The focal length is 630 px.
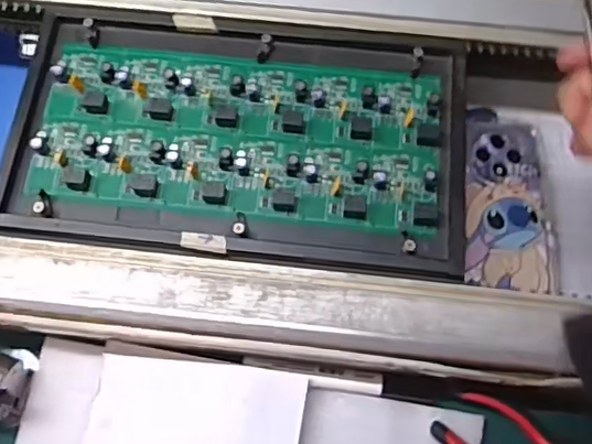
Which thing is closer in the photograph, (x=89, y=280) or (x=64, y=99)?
(x=89, y=280)

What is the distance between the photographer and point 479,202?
52.3 cm

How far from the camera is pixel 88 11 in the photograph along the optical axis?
51.4cm

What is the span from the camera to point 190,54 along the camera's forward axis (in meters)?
0.498

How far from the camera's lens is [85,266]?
0.419 meters

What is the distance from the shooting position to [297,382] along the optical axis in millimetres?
432

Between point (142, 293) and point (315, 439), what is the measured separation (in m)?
0.158

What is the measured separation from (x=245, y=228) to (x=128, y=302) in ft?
0.302

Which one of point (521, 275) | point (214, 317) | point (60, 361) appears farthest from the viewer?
point (521, 275)

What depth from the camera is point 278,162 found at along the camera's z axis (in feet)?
1.512

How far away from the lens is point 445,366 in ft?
1.335

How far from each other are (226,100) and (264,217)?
10.0 centimetres

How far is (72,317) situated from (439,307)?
243 millimetres

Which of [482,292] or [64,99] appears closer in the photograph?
[482,292]

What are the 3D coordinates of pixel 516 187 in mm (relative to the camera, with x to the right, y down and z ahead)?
(186, -29, 535)

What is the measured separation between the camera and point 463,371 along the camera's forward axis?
0.409 meters

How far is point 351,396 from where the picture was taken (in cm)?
44.9

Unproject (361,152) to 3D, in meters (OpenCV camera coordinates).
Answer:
(0.048, -0.052, 0.467)

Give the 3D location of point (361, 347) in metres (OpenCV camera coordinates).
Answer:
(0.042, 0.081, 0.407)

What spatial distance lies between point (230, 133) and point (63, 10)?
187mm

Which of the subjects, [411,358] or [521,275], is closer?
[411,358]

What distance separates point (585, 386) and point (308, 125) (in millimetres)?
256

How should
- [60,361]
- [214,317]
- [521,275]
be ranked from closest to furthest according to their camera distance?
[214,317] < [60,361] < [521,275]
